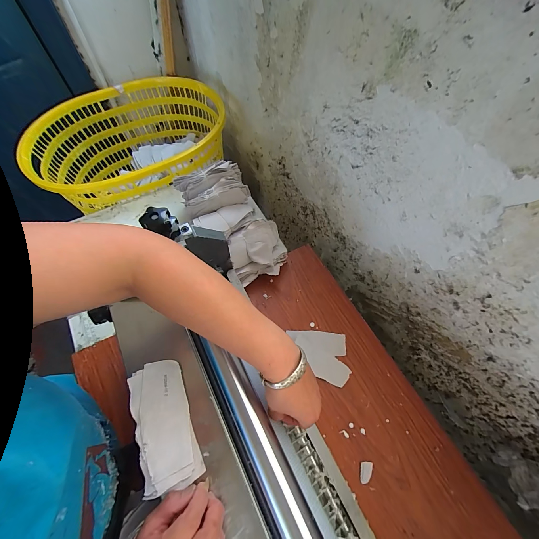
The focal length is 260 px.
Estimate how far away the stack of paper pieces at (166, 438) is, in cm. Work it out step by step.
Edge pixels: (155, 362), (176, 489)
Real size ≈ 16.9 cm
Size in the image = √((176 − 155)² + (489 − 362)²) = 129 px
Depth = focal length × real size / size in the image = 260 × 16.9 / 129 = 34.1 cm
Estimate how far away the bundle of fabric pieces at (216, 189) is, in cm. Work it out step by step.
Edge pixels: (186, 212), (247, 187)
Real size ≈ 16.8 cm
Size in the image = √((247 − 186)² + (212 − 187)²) = 66 px
Depth = focal length × real size / size in the image = 260 × 16.8 / 66 = 66.2 cm
